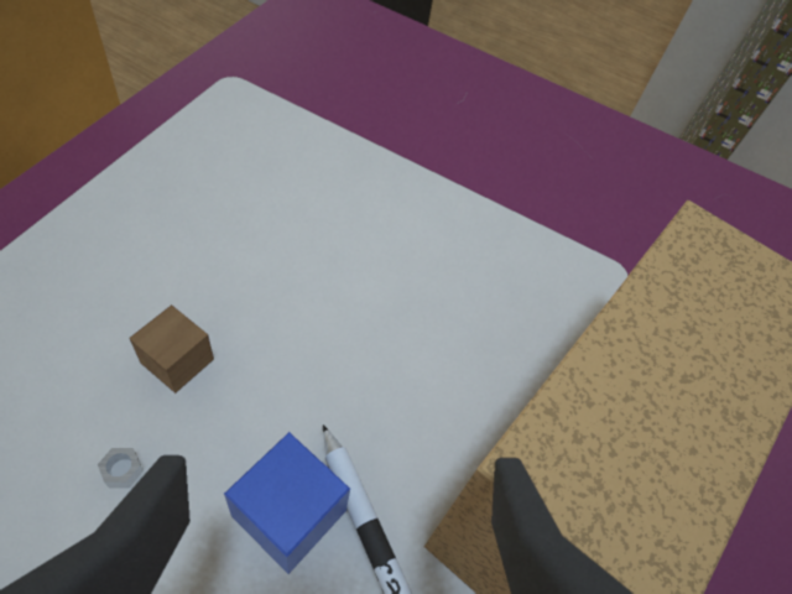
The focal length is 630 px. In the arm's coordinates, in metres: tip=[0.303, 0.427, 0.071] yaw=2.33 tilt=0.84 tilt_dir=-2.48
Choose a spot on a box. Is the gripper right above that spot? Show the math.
Box: at (651, 417)
Where the gripper would land if lowered vertically: (326, 576)
Gap right in the image ≈ 0.086 m
Gap up in the image ≈ 0.028 m
Image right, in the arm's axes = (cos(yaw), sin(yaw)) = (cos(2.33), sin(2.33)) = (-0.688, 0.725)
Image up, in the arm's axes = (-sin(yaw), cos(yaw)) = (-0.725, -0.688)
Move = gap right × image right + gap up × image up = 0.086 × (-0.688, 0.725) + 0.028 × (-0.725, -0.688) = (-0.079, 0.043) m
New position = tip + move = (0.303, 0.427) + (-0.079, 0.043) = (0.224, 0.470) m
Length of the move = √((-0.079)² + 0.043²) = 0.090 m
Lined up (within 0.02 m)? 0.090 ≥ 0.02, so no
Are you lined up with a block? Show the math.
Block: at (287, 501)
Where the gripper would land if lowered vertically: (326, 576)
Gap right in the image ≈ -0.014 m
Gap up in the image ≈ 0.017 m
Image right, in the arm's axes = (cos(yaw), sin(yaw)) = (cos(2.33), sin(2.33)) = (-0.688, 0.725)
Image up, in the arm's axes = (-sin(yaw), cos(yaw)) = (-0.725, -0.688)
Move = gap right × image right + gap up × image up = -0.014 × (-0.688, 0.725) + 0.017 × (-0.725, -0.688) = (-0.003, -0.022) m
New position = tip + move = (0.303, 0.427) + (-0.003, -0.022) = (0.300, 0.405) m
Length of the move = √((-0.003)² + (-0.022)²) = 0.022 m
Lined up (within 0.02 m)? 0.022 ≥ 0.02, so no
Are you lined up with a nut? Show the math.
Nut: at (115, 458)
Where the gripper would land if lowered vertically: (326, 576)
Gap right in the image ≈ -0.080 m
Gap up in the image ≈ 0.038 m
Image right, in the arm's axes = (cos(yaw), sin(yaw)) = (cos(2.33), sin(2.33)) = (-0.688, 0.725)
Image up, in the arm's axes = (-sin(yaw), cos(yaw)) = (-0.725, -0.688)
Move = gap right × image right + gap up × image up = -0.080 × (-0.688, 0.725) + 0.038 × (-0.725, -0.688) = (0.027, -0.084) m
New position = tip + move = (0.303, 0.427) + (0.027, -0.084) = (0.330, 0.343) m
Length of the move = √(0.027² + (-0.084)²) = 0.088 m
Lined up (within 0.02 m)? 0.088 ≥ 0.02, so no
